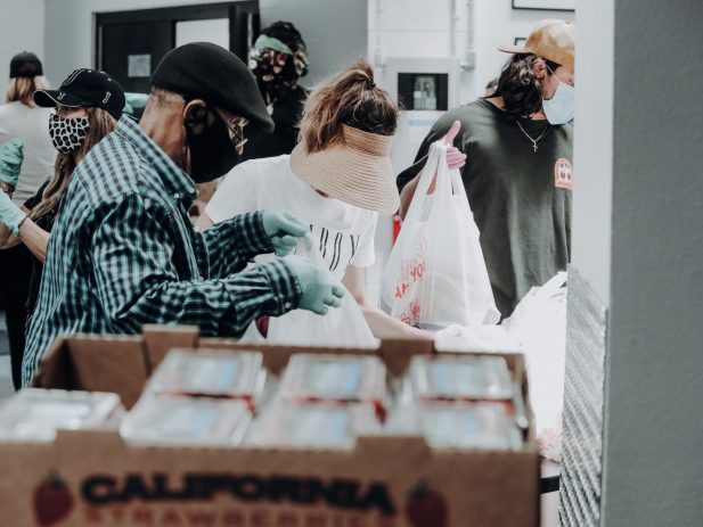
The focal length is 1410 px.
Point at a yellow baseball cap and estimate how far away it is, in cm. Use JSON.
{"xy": [549, 42], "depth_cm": 340.9}
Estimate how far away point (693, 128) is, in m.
1.844
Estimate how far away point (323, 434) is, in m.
1.663
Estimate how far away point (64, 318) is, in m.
2.243
